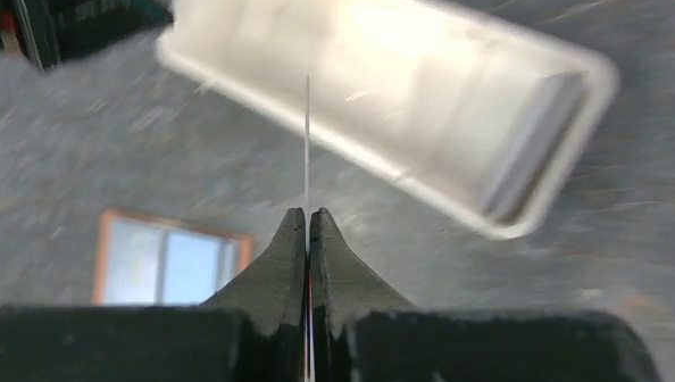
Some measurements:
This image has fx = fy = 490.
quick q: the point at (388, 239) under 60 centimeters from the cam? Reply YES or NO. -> YES
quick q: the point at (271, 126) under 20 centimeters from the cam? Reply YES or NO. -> NO
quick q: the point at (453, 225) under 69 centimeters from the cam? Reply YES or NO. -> YES
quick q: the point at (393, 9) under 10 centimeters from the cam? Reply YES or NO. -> NO
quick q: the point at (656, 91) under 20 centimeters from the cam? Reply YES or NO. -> NO
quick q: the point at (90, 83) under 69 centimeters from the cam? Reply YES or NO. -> YES
